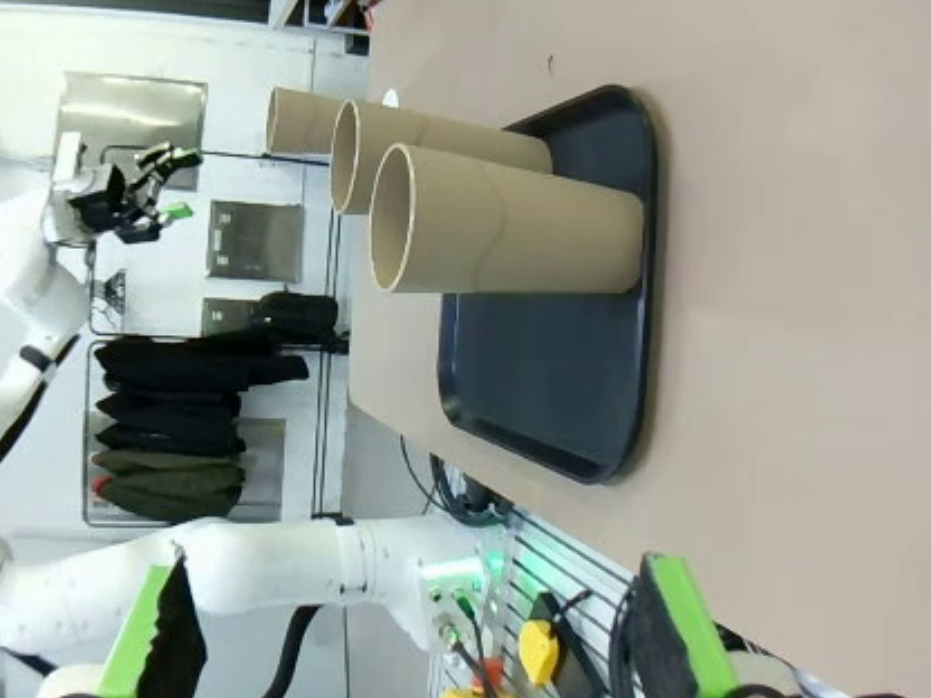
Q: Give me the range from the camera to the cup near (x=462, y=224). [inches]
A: 17.0 in
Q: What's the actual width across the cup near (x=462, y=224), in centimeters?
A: 7.2 cm
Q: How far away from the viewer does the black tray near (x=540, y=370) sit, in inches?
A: 24.2 in
